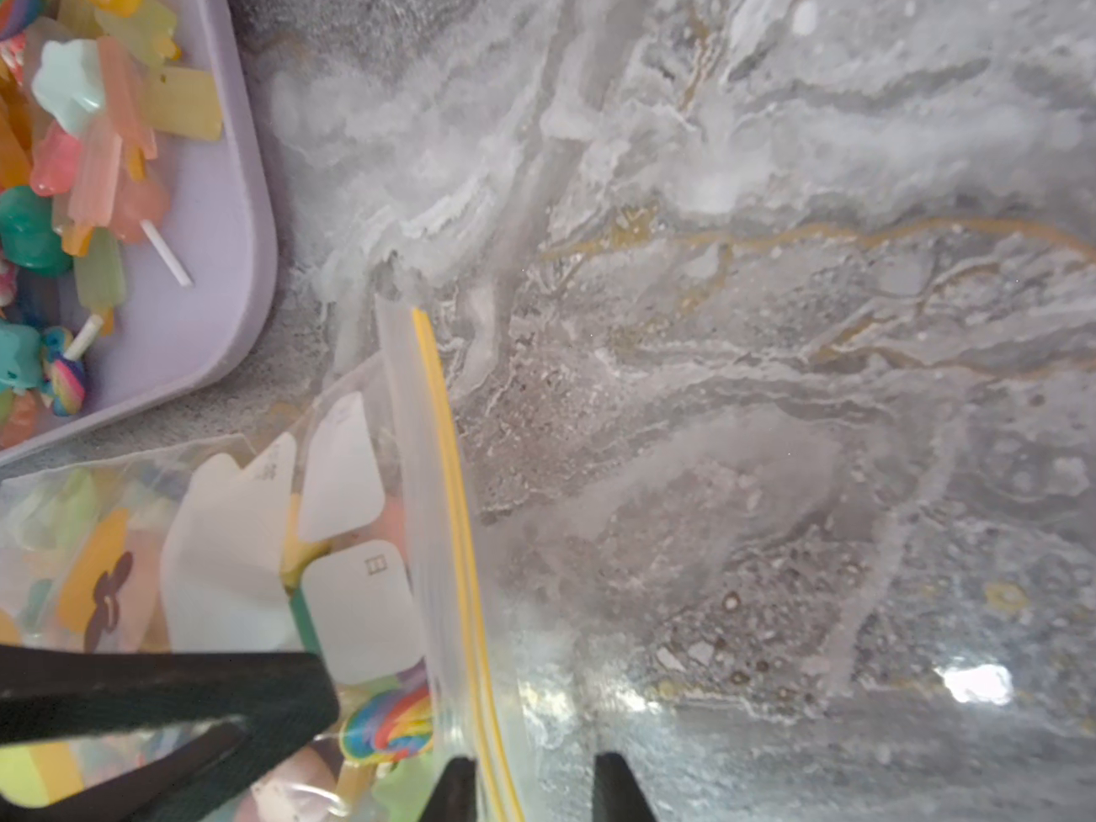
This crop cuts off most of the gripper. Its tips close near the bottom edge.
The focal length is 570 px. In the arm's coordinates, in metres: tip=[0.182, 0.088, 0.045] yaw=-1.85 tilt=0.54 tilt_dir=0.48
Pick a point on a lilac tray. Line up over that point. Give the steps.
Lilac tray: pixel (187, 333)
Where the gripper would land: (595, 688)
Error right in the picture ≈ -0.122 m
Error up in the picture ≈ 0.081 m
Picture right, in the arm's axes = (cos(yaw), sin(yaw)) = (cos(-1.85), sin(-1.85)) = (-0.276, -0.961)
Picture up, in the arm's axes = (-sin(yaw), cos(yaw)) = (0.961, -0.276)
Move = error right × picture right + error up × picture up = -0.122 × (-0.276, -0.961) + 0.081 × (0.961, -0.276) = (0.112, 0.095) m
Target = tip + move = (0.182, 0.088) + (0.112, 0.095) = (0.294, 0.183) m
Length of the move = √(0.112² + 0.095²) = 0.147 m
Lined up before moving (within 0.02 m)? 0.147 ≥ 0.02, so no
